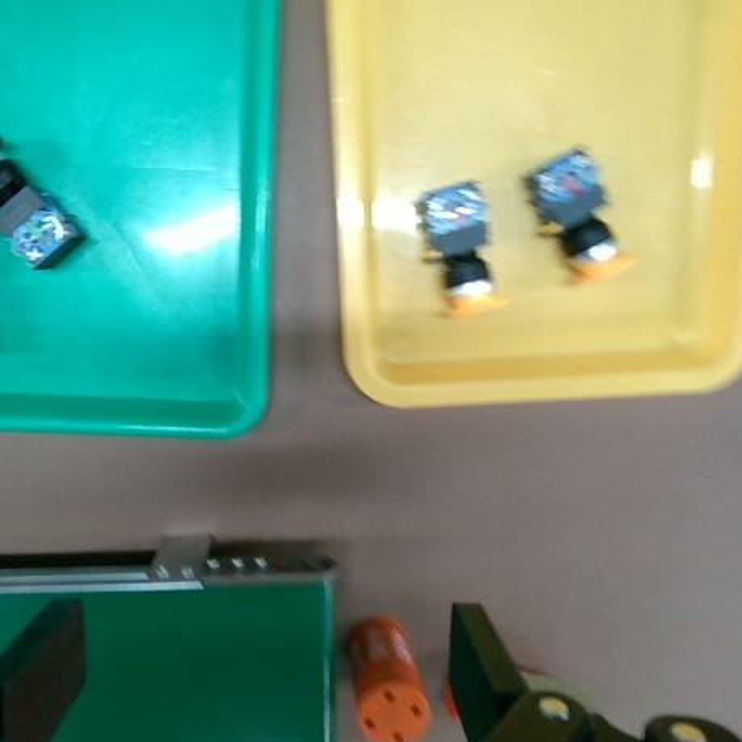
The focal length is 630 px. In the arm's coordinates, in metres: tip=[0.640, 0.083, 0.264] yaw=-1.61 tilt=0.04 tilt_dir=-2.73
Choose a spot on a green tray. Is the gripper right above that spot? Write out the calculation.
Green tray: at (133, 105)
Spot straight below the gripper: (288, 419)
Error right in the picture ≈ -0.092 m
Error up in the picture ≈ 0.201 m
Picture right, in the arm's axes = (cos(yaw), sin(yaw)) = (cos(-1.61), sin(-1.61)) = (-0.039, -0.999)
Picture up, in the arm's axes = (-sin(yaw), cos(yaw)) = (0.999, -0.039)
Move = error right × picture right + error up × picture up = -0.092 × (-0.039, -0.999) + 0.201 × (0.999, -0.039) = (0.204, 0.084) m
Goal = tip + move = (0.640, 0.083) + (0.204, 0.084) = (0.844, 0.167) m
Distance to move = √(0.204² + 0.084²) = 0.221 m
Lined up (within 0.02 m)? 0.221 ≥ 0.02, so no
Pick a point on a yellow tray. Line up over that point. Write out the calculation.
Yellow tray: at (456, 89)
Spot straight below the gripper: (288, 419)
Error right in the picture ≈ 0.109 m
Error up in the picture ≈ 0.208 m
Picture right, in the arm's axes = (cos(yaw), sin(yaw)) = (cos(-1.61), sin(-1.61)) = (-0.039, -0.999)
Picture up, in the arm's axes = (-sin(yaw), cos(yaw)) = (0.999, -0.039)
Move = error right × picture right + error up × picture up = 0.109 × (-0.039, -0.999) + 0.208 × (0.999, -0.039) = (0.204, -0.117) m
Goal = tip + move = (0.640, 0.083) + (0.204, -0.117) = (0.844, -0.034) m
Distance to move = √(0.204² + (-0.117)²) = 0.235 m
Lined up already (within 0.02 m)? 0.235 ≥ 0.02, so no
